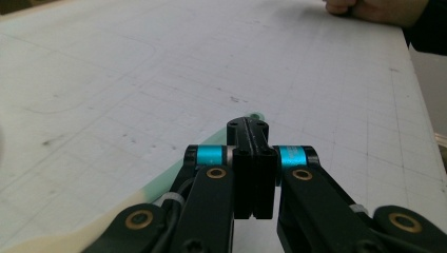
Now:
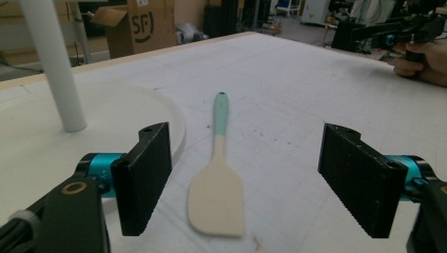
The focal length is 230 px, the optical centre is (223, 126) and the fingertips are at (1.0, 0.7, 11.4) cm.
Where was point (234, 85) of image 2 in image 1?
[113, 58]
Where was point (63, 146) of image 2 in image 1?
out of view
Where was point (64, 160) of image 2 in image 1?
out of view
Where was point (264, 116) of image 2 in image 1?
[145, 105]
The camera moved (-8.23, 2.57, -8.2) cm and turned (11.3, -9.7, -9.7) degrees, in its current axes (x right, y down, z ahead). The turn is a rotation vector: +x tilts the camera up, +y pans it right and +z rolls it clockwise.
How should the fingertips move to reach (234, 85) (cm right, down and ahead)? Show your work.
Same point in image 1: (113, 58)
Lens distortion: small
With the camera's turn undone = (113, 58) rotated by (-11.3, 9.7, 9.7) degrees = (169, 95)
Parallax in x = 169 - 234 = -65 px
Pixels from centre = 169 - 223 = -54 px
Depth = (focal length * move right - pixels from centre * move ahead) / parallax = (230 * (-8.23) - (-54) * (-8.2)) / (-65) = (-1892.9 - 442.8) / (-65) = -2335.7 / (-65) = 35.9 cm
Right of the camera = (x - centre x) * depth / focal length = (234 - 223) * 35.9 / 230 = 1.7 cm
Down from the camera = (y - centre y) * depth / focal length = (85 - 126) * 35.9 / 230 = -6.4 cm
From the fingertips = (right, down, depth) - fingertips = (1.7, -6.4, 35.9) - (1.0, 0.7, 11.4) = (0.7, -7.1, 24.5) cm
Between the fingers? no
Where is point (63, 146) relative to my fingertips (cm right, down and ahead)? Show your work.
Same point in image 1: out of view, so can't triangulate
Estimated depth ~ 19.6 cm
Right of the camera ~ -13.8 cm
Down from the camera ~ 1.7 cm
From the fingertips = (right, down, depth) - fingertips = (-13.8, 1.7, 19.6) - (1.0, 0.7, 11.4) = (-14.8, 1.0, 8.2) cm
Between the fingers? no
